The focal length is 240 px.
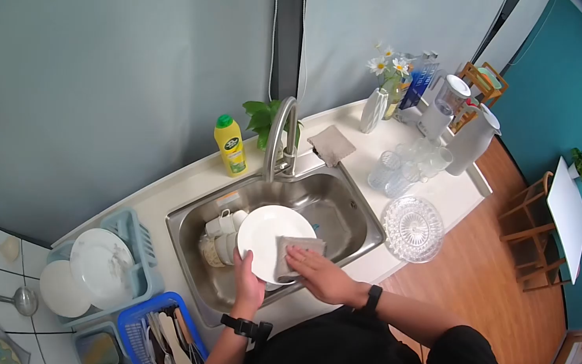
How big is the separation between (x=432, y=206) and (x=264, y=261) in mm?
610

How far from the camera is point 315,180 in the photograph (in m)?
0.818

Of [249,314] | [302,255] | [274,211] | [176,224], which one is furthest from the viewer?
[176,224]

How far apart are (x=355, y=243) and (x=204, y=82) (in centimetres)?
75.1

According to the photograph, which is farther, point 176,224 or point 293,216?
point 176,224

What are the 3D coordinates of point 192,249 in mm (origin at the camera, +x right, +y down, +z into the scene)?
(-358, 238, 800)

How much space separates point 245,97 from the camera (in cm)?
80.4

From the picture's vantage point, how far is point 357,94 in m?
1.060

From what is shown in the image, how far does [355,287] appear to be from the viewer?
1.480 feet

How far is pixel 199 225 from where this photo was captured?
83.6 centimetres

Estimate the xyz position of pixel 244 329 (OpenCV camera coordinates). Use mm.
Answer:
(-91, 294, 414)

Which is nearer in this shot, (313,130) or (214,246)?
(214,246)

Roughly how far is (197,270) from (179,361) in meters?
0.374

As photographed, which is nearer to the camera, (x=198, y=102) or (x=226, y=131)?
(x=226, y=131)

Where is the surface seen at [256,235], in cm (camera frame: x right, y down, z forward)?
(-7.9, 12.1, 54.0)

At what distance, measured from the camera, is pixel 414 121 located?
0.915m

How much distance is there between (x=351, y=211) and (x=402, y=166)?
244mm

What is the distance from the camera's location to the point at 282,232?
0.564 metres

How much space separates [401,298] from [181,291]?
58.0cm

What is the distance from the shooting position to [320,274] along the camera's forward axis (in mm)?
472

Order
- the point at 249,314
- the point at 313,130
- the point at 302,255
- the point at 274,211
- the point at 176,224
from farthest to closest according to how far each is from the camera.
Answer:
the point at 313,130
the point at 176,224
the point at 274,211
the point at 302,255
the point at 249,314

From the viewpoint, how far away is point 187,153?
0.950 m

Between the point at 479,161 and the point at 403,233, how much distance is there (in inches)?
108.33
